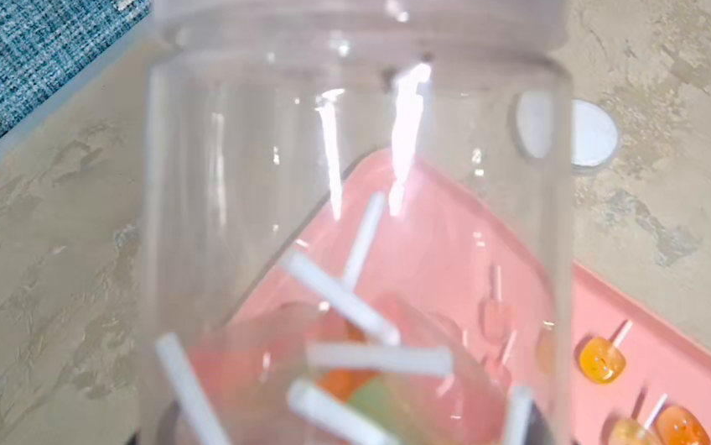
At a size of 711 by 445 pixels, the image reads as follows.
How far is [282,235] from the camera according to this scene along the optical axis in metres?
0.064

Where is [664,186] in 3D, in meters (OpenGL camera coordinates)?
(0.205, 0.025, -0.376)

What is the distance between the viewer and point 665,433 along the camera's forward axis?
1.027 feet

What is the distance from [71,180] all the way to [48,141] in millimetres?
49

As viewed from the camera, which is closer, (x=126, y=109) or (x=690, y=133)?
(x=690, y=133)

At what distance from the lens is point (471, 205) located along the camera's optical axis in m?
0.066

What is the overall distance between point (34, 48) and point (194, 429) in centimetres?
51.5

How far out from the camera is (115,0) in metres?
0.513

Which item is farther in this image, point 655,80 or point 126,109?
point 126,109

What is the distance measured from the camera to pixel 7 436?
1.182 feet

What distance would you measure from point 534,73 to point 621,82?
40.2 centimetres

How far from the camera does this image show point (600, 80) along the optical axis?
42.0 cm

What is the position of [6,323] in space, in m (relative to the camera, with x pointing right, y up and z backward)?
(-0.231, -0.059, -0.393)

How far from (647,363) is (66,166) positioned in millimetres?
421

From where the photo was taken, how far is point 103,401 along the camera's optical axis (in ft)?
1.184

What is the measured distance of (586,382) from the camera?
0.329 m
